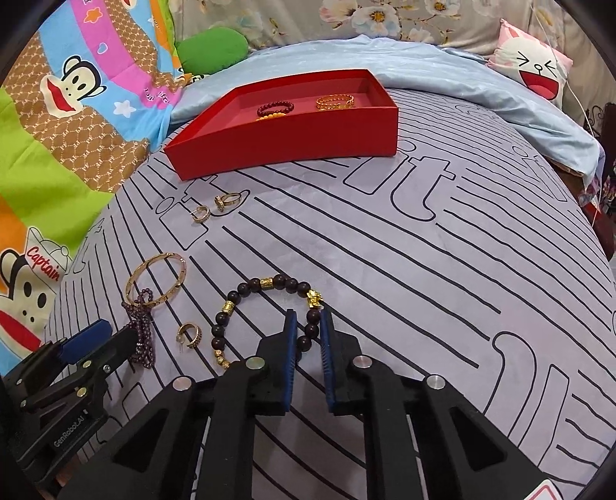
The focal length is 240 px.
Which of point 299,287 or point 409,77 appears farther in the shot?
point 409,77

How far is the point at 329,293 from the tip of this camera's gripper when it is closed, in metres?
0.021

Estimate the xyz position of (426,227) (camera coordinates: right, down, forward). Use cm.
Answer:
(8.1, -2.2, 15.1)

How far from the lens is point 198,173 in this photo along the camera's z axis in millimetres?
234

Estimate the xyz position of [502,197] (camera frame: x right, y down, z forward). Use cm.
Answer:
(17.1, -5.5, 15.5)

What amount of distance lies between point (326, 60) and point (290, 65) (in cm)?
9.1

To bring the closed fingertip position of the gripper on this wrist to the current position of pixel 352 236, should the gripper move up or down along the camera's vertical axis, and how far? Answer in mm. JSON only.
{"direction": "up", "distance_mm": 52}

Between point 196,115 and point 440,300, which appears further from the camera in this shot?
point 196,115

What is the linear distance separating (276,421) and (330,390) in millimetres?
54

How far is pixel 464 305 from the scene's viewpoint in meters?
0.116

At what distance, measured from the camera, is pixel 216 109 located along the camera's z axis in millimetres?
296

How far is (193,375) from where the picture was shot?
11.8 cm

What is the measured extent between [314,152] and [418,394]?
0.207 m

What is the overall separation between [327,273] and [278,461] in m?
0.111

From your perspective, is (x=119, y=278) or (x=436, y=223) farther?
(x=119, y=278)

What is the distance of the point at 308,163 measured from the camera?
0.215 meters

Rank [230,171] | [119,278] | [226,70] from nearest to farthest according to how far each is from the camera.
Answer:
[119,278], [230,171], [226,70]

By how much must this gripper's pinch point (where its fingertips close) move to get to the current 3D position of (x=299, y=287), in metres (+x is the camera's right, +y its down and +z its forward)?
(-0.007, -0.020, 0.010)

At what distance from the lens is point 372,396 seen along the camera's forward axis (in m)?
0.060

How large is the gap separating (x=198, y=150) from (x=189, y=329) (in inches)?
6.97

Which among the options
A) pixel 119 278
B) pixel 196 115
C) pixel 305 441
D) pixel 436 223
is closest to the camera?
pixel 305 441

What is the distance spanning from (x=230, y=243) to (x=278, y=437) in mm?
135

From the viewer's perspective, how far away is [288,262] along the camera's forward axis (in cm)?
15.4

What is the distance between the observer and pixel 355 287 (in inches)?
5.38

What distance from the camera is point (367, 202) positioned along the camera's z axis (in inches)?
6.83

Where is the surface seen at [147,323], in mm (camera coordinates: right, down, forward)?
(-118, 47, 140)

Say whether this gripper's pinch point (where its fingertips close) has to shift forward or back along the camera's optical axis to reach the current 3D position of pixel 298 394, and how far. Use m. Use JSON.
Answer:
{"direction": "back", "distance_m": 0.023}
